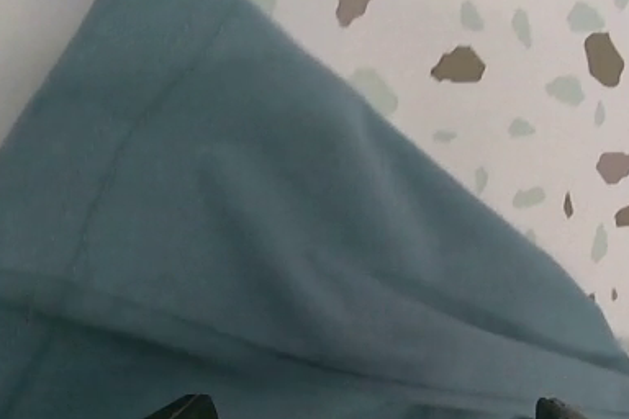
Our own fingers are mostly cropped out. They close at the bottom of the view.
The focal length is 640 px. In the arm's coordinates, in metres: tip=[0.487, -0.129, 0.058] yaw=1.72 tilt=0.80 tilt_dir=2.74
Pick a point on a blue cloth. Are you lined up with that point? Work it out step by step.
Blue cloth: pixel (199, 218)
Where the gripper would land if lowered straight down: (308, 366)
Gap right in the image ~ -0.029 m
Gap up in the image ~ 0.043 m
Image right, in the arm's axes = (cos(yaw), sin(yaw)) = (cos(1.72), sin(1.72)) = (-0.149, 0.989)
Image up, in the arm's axes = (-sin(yaw), cos(yaw)) = (-0.989, -0.149)
Move = gap right * image right + gap up * image up = -0.029 * (-0.149, 0.989) + 0.043 * (-0.989, -0.149) = (-0.038, -0.035) m
New position = tip + move = (0.487, -0.129) + (-0.038, -0.035) = (0.449, -0.164) m
Distance to move = sqrt((-0.038)**2 + (-0.035)**2) = 0.052 m
Lined up (within 0.02 m)? 0.052 >= 0.02, so no
